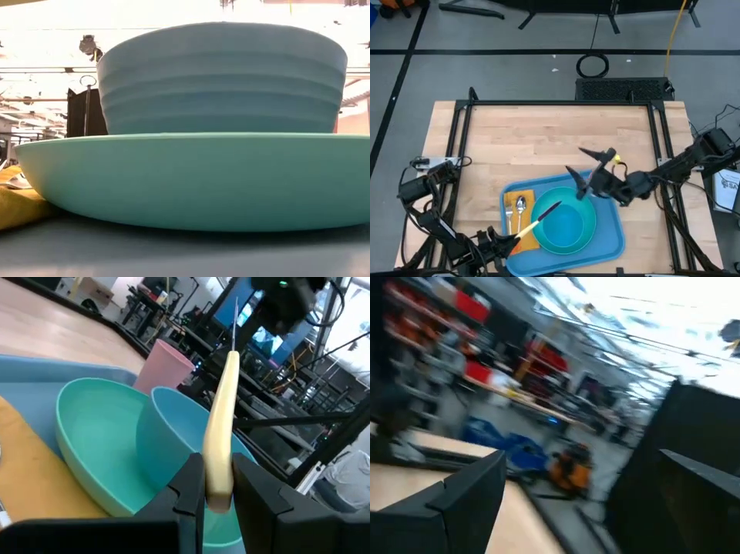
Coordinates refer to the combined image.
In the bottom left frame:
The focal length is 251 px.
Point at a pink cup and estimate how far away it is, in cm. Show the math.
Pixel: (166, 364)
Opposite edges: (146, 361), (179, 384)
Apparent span = sqrt((179 - 146)^2 + (384 - 361)^2) = 40 px
Real span: about 6.7 cm
Distance from the camera = focal length * real span / apparent span = 251 * 6.7 / 40 = 42.0 cm
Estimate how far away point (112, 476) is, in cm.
23.2
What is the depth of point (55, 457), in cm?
20.3
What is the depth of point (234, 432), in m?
0.676
